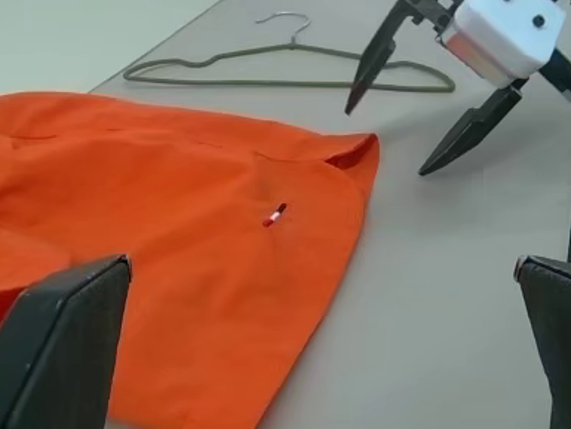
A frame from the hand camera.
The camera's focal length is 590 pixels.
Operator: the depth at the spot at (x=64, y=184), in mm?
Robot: Approximately 394 millimeters
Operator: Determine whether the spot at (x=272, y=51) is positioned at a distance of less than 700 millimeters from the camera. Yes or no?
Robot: Yes
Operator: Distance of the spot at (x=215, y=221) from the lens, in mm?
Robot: Approximately 352 millimeters
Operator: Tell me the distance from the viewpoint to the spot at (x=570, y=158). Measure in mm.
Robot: Approximately 394 millimeters
